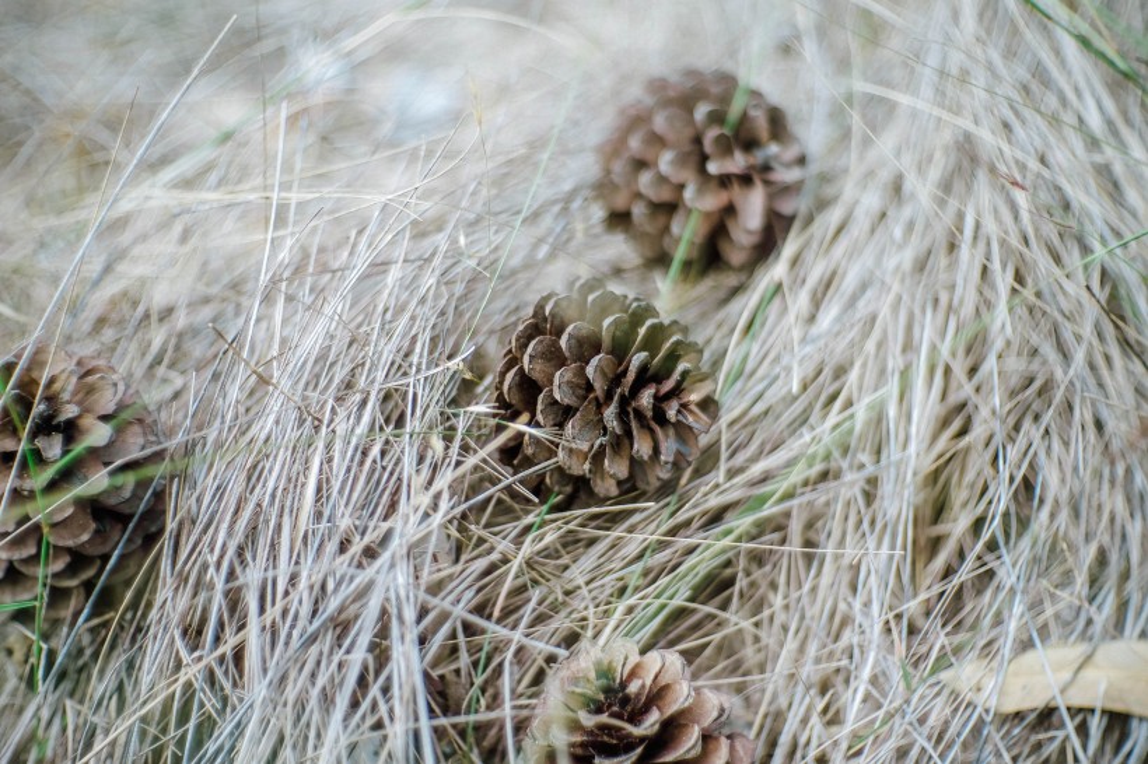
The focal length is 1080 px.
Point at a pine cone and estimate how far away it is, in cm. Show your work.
Location: (632, 711)
Edge pixels: (542, 703), (752, 742)
Span in pixels = sqrt((752 - 542)^2 + (742 - 703)^2) = 214 px
True span: about 5.0 cm
Distance = focal length * true span / span in pixels = 1080 * 5.0 / 214 = 25.2 cm
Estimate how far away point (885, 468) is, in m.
0.289
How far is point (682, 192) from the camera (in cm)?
33.1
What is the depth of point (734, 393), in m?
0.314
